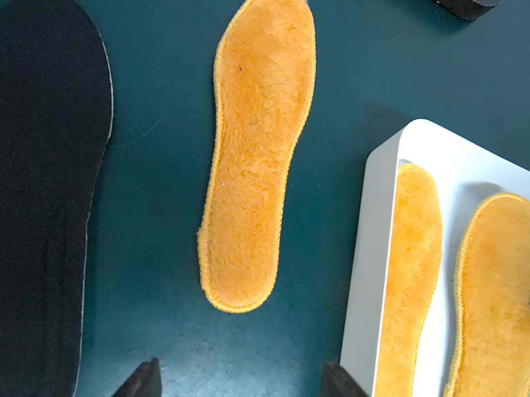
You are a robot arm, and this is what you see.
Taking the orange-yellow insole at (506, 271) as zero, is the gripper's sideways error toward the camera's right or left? left
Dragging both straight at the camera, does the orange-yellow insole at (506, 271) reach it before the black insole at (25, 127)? no
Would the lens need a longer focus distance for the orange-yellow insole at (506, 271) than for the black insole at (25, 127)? yes
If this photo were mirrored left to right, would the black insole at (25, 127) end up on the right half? yes
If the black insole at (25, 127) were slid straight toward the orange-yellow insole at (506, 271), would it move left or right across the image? right
